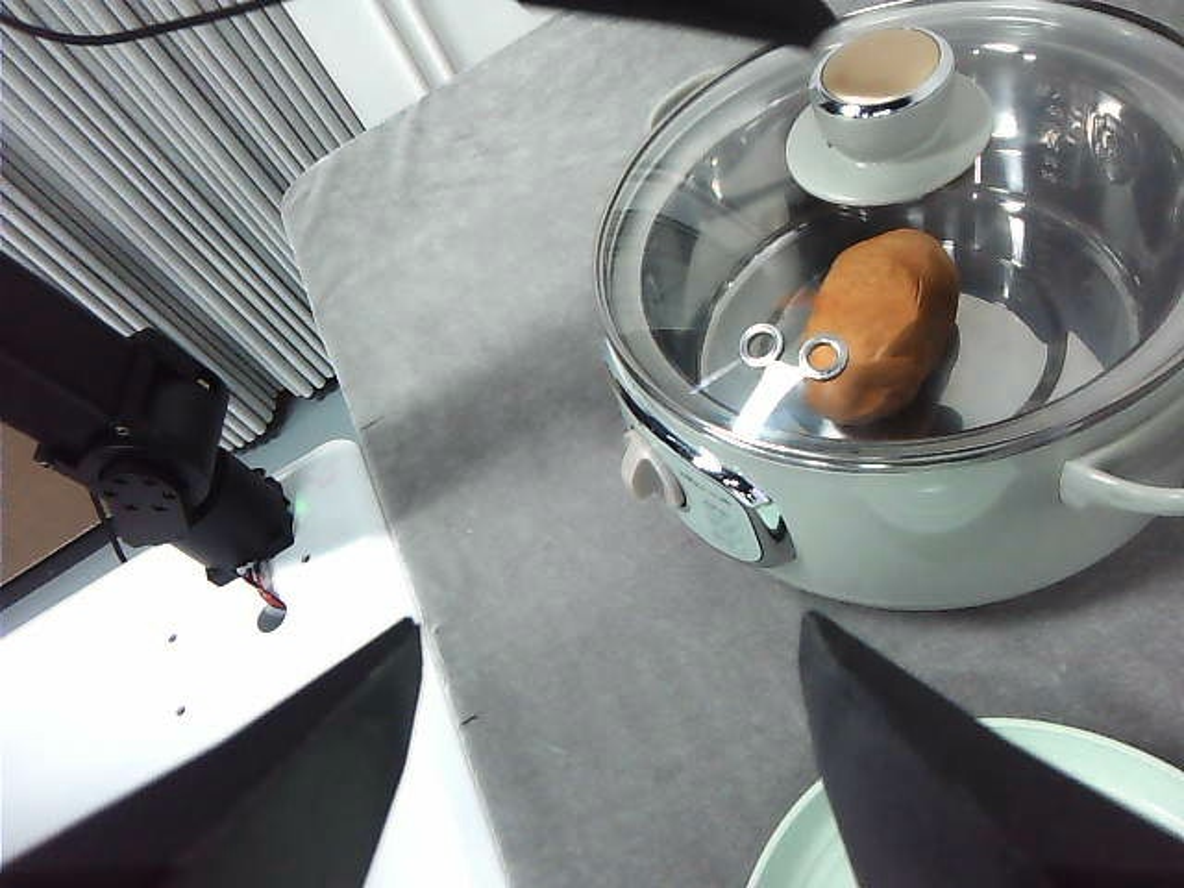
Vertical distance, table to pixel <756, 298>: 45 mm
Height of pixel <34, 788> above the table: 0 mm
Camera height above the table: 375 mm
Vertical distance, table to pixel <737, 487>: 110 mm
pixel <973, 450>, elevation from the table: 136 mm
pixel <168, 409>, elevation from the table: 122 mm
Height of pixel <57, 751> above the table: 0 mm
